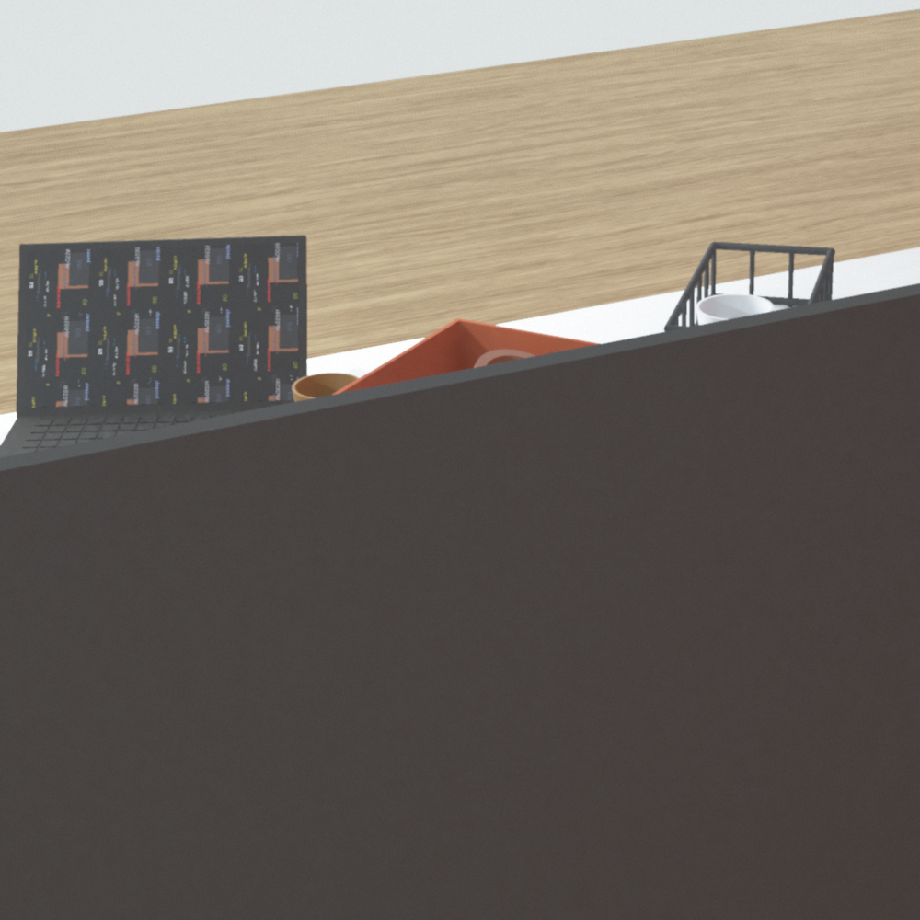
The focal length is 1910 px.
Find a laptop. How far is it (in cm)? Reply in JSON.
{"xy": [154, 334], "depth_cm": 208.3}
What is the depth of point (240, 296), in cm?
208.6
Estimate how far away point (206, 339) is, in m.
2.079
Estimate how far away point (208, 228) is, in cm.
510.0
